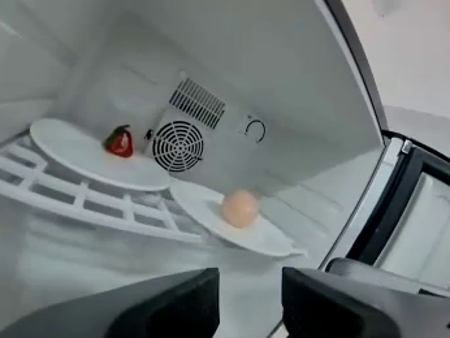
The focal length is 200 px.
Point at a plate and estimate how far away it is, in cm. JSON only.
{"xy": [74, 139], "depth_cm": 16.3}
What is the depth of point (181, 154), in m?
0.29
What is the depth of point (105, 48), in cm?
18.7
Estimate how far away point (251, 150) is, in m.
0.38
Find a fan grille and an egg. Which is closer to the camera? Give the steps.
Fan grille: pixel (178, 142), depth ≈ 27.9 cm
Egg: pixel (239, 209), depth ≈ 20.9 cm
Compare the depths: 20.9 < 27.9
Closer to the camera: egg
